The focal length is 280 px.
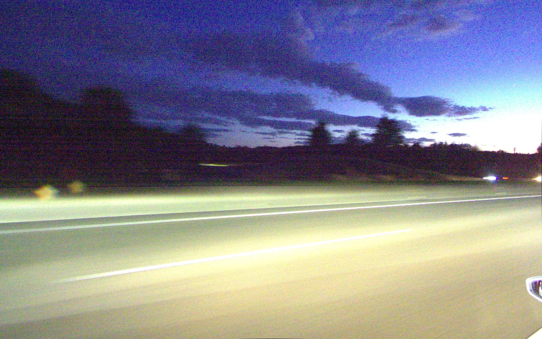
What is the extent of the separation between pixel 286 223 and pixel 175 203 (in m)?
3.77

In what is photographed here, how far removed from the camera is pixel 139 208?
331 inches

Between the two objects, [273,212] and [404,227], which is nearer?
[404,227]

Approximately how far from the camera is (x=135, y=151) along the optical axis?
3692 cm

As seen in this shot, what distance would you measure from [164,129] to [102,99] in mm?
10082

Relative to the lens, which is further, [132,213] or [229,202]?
[229,202]

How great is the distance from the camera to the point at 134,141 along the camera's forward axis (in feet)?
129

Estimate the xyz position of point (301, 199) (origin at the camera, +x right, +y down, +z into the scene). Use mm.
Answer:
(1175, 1120, 11483)

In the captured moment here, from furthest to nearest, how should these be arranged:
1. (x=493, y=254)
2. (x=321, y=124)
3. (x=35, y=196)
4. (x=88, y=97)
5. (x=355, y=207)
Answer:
(x=321, y=124), (x=88, y=97), (x=355, y=207), (x=35, y=196), (x=493, y=254)

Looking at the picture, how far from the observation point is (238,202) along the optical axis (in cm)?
1001

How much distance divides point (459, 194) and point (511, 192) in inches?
302

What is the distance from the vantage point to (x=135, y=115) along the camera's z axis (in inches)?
1723

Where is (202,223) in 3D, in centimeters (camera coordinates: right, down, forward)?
(-189, 132, 742)

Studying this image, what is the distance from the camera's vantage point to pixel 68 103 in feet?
130

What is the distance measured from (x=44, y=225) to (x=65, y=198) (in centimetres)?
109

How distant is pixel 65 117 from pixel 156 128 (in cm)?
1549

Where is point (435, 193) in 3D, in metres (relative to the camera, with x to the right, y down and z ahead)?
(9.70, 1.27, 16.63)

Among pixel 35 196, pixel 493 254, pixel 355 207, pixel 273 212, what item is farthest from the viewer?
pixel 355 207

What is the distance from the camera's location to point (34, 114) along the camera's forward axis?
31.2 m

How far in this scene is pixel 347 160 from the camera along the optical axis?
52.0 meters

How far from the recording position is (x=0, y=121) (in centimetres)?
2715

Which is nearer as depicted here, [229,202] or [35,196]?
[35,196]

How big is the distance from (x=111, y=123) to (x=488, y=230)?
39.4 metres
